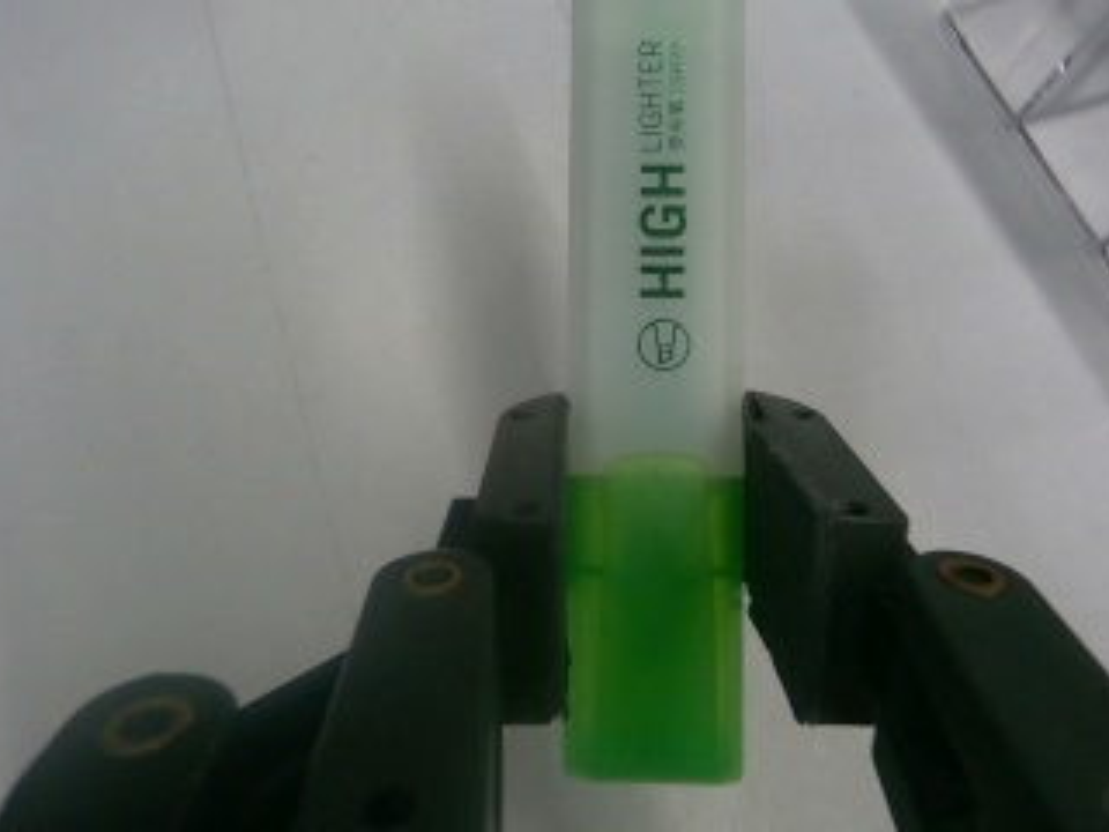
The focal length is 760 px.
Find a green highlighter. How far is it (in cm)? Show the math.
Location: (656, 46)
Opposite edges: (571, 391), (741, 391)
Apparent size = 741 - 571 = 170 px
Actual size ≈ 1.9 cm
Depth = focal length · actual size / apparent size = 760 · 1.9 / 170 = 8.5 cm
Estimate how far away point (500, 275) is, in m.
0.178
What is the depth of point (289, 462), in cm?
15.9
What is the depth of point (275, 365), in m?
0.166
